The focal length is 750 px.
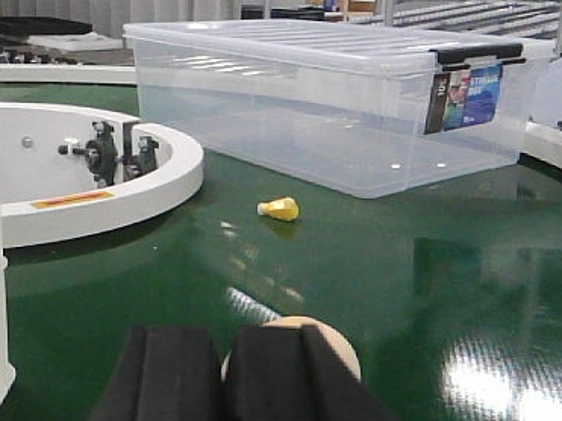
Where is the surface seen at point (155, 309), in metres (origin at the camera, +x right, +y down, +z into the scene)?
(-0.100, 0.079, 0.600)

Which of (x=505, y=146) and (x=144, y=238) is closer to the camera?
(x=144, y=238)

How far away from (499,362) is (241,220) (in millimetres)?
346

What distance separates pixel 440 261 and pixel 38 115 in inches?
29.77

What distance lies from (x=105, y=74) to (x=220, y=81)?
2.512 ft

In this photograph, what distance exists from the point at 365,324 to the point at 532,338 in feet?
0.393

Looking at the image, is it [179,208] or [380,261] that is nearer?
[380,261]

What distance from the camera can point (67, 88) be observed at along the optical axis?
1676 millimetres

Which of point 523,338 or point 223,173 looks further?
point 223,173

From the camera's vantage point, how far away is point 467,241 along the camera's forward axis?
30.69 inches

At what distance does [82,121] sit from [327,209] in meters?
0.513

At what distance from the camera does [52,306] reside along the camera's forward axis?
1.950ft

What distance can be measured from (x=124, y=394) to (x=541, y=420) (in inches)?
16.96

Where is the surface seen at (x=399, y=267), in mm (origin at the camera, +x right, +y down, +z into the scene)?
(106, 52, 706)

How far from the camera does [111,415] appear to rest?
0.095 metres

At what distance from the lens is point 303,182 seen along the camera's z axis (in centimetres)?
97.0

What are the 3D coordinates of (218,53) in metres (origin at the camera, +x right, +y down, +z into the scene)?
(-0.088, -0.220, 1.057)

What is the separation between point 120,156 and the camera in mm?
1127

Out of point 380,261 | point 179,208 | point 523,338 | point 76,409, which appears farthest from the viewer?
point 179,208

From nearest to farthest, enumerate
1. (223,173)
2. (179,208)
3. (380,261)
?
1. (380,261)
2. (179,208)
3. (223,173)

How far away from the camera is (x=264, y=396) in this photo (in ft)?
0.329

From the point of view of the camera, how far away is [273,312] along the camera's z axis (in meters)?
0.605

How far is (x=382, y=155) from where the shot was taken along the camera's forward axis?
89.9cm
